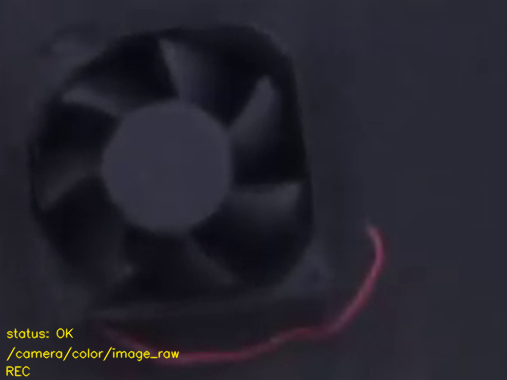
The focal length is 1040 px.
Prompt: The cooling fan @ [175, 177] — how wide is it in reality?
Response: 91mm

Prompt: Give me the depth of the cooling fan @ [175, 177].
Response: 329mm

